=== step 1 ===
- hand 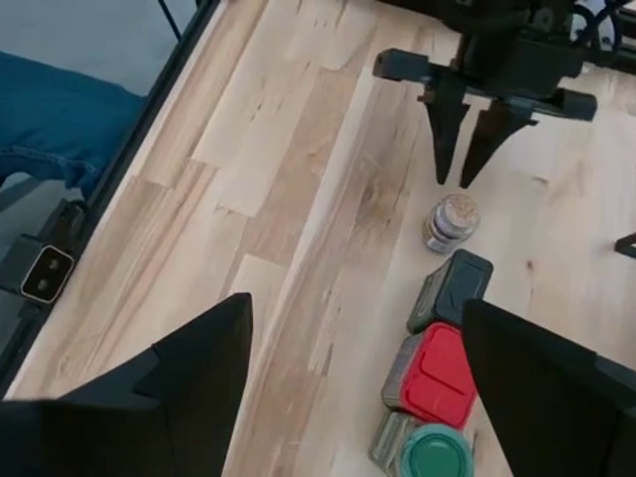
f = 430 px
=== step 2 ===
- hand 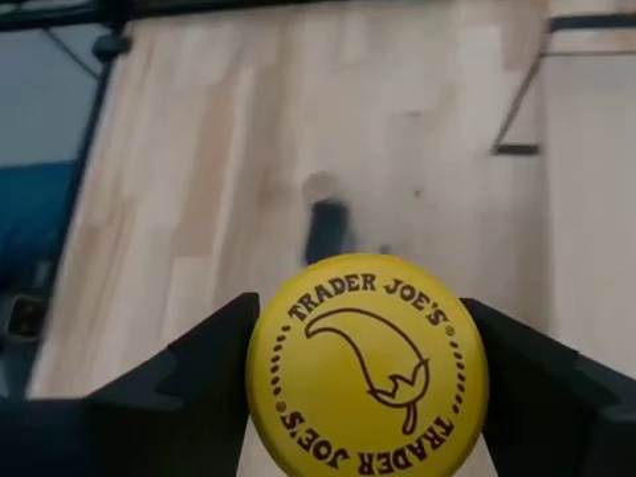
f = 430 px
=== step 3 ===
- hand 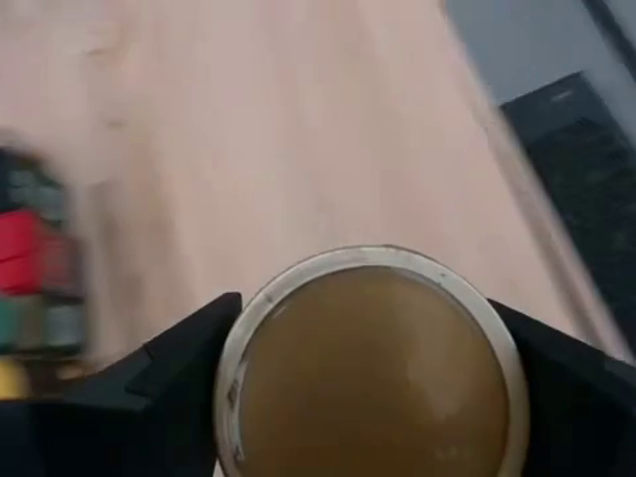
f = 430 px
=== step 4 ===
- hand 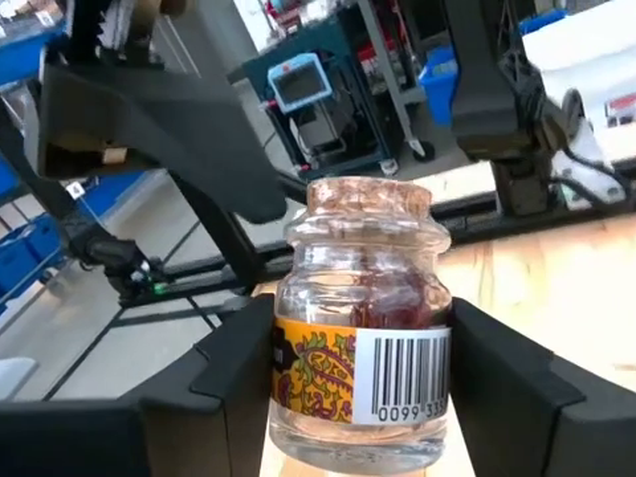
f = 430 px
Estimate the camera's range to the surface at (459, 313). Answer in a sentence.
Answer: The distance between the lens and the surface at (459, 313) is 94 mm.
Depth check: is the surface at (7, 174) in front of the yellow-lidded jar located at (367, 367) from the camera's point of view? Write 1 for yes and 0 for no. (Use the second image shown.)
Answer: 0
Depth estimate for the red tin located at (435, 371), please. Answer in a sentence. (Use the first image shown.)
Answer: The red tin located at (435, 371) is at a depth of 292 mm.
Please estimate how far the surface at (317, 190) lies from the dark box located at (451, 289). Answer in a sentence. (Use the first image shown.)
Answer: The distance separating the surface at (317, 190) and the dark box located at (451, 289) is roughly 172 mm.
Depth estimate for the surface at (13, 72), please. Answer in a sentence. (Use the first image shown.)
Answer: The depth of the surface at (13, 72) is 581 mm.
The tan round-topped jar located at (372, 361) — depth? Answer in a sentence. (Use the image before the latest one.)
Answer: From the lens, the tan round-topped jar located at (372, 361) is about 78 mm away.
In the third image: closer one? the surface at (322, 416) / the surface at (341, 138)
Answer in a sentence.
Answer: Depth-wise, of the surface at (322, 416) and the surface at (341, 138), the nearer is the surface at (322, 416).
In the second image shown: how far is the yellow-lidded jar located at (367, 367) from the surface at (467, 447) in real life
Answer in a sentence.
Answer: The actual distance between the surface at (467, 447) and the yellow-lidded jar located at (367, 367) is close to 23 mm.
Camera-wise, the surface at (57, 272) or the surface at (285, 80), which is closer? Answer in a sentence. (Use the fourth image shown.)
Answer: Between the surface at (285, 80) and the surface at (57, 272), the nearer to the camera turns out to be the surface at (285, 80).
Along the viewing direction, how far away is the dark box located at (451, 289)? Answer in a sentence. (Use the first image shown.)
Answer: The distance from the camera to the dark box located at (451, 289) is 313 mm.
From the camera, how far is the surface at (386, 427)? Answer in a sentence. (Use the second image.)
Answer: In camera coordinates, the surface at (386, 427) has a depth of 77 mm.
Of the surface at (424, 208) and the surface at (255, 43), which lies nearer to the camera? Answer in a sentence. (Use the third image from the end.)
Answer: Between the surface at (424, 208) and the surface at (255, 43), the one more in the foreground is the surface at (424, 208).
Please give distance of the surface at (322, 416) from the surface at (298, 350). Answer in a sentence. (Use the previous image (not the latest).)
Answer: The actual distance between the surface at (322, 416) and the surface at (298, 350) is close to 12 mm.
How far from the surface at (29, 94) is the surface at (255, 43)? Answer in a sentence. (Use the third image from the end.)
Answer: The surface at (29, 94) lies at a distance from the surface at (255, 43) of about 1416 mm.
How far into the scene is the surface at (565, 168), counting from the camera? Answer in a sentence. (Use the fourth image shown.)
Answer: The camera's distance to the surface at (565, 168) comes out to 430 mm.
